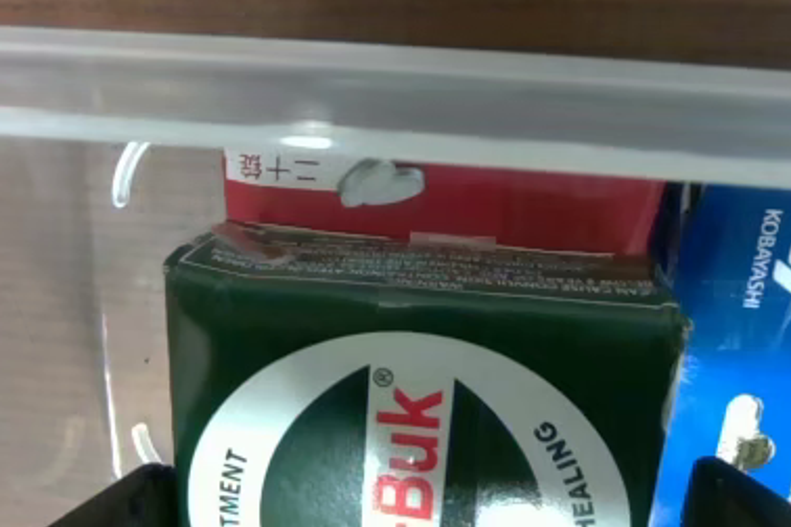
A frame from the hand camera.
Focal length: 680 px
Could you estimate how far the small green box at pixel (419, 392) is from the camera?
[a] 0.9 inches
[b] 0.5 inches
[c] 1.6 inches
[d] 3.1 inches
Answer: d
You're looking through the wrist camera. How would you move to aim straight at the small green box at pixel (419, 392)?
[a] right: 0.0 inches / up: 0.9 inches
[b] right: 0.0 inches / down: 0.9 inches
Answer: a
